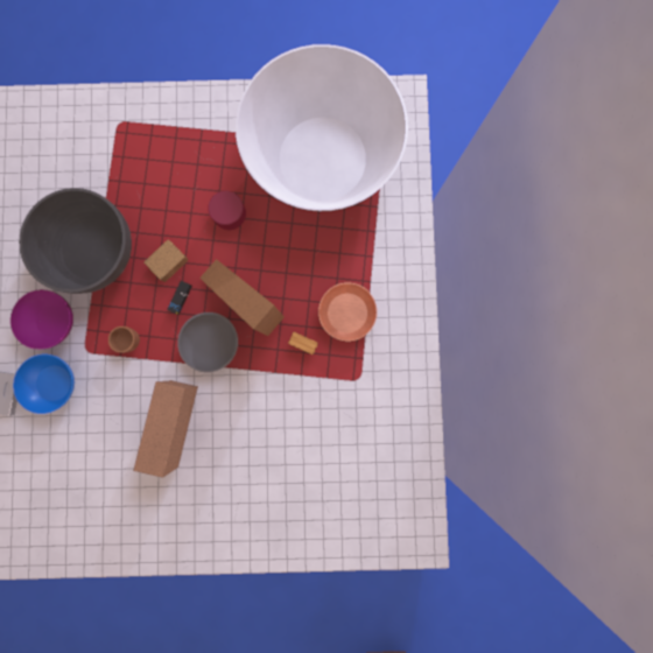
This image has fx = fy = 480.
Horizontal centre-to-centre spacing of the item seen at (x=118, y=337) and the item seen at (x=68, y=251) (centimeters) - 17 cm
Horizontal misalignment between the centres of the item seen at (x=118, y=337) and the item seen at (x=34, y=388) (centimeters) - 14 cm
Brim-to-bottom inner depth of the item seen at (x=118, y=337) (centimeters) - 2 cm
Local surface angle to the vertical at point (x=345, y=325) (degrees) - 88°
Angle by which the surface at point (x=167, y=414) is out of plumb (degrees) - 90°
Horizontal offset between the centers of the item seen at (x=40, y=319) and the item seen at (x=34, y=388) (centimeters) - 10 cm
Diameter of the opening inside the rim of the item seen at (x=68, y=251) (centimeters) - 16 cm
